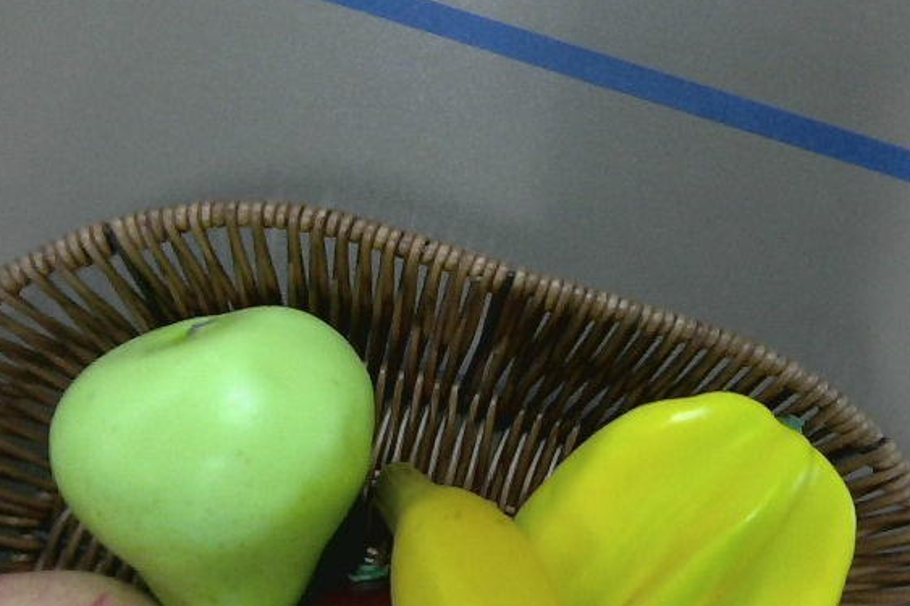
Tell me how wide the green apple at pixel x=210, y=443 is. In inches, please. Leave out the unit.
2.8
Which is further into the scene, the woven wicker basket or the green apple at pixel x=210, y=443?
woven wicker basket
